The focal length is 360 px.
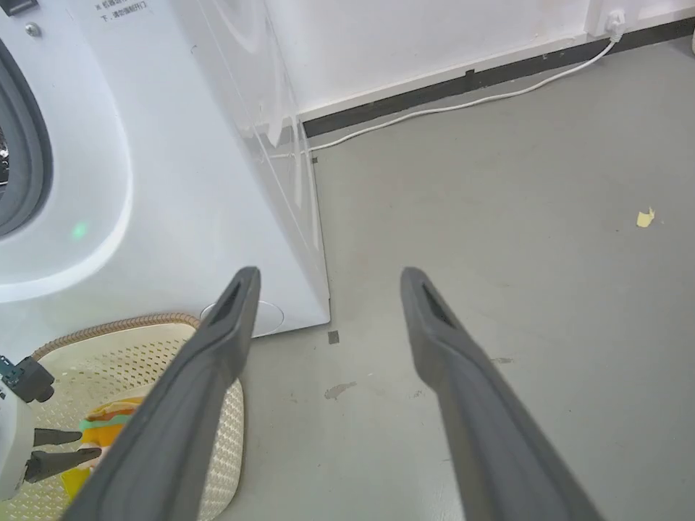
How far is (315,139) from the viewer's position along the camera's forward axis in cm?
87.4

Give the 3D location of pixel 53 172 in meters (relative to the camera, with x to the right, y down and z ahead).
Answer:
(-0.264, -0.079, 0.294)

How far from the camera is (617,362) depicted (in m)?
0.456

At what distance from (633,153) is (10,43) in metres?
0.852

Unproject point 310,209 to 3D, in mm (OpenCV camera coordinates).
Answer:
(-64, -86, 592)

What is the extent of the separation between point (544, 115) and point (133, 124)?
0.774 m

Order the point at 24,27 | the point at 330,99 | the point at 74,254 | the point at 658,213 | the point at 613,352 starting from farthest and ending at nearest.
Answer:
the point at 330,99 → the point at 658,213 → the point at 613,352 → the point at 74,254 → the point at 24,27

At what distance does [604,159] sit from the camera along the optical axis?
0.650m

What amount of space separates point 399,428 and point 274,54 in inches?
25.23

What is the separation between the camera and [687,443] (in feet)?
1.280

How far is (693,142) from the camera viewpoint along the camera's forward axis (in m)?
0.633

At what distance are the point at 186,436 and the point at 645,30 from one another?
1141mm

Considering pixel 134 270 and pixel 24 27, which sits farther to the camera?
pixel 134 270

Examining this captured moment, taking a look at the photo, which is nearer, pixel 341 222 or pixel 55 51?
pixel 55 51

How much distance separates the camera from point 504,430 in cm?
6.7

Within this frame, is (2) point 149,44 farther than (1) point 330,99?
No

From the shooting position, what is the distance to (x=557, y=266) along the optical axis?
549mm

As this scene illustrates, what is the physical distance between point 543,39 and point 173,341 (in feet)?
3.058

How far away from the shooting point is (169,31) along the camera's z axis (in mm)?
210

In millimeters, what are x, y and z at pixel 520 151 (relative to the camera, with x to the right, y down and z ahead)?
(330, -210, 701)

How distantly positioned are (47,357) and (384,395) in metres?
0.463

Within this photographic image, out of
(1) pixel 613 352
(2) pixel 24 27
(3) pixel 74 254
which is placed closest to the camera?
(2) pixel 24 27

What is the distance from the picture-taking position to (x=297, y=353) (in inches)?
21.37
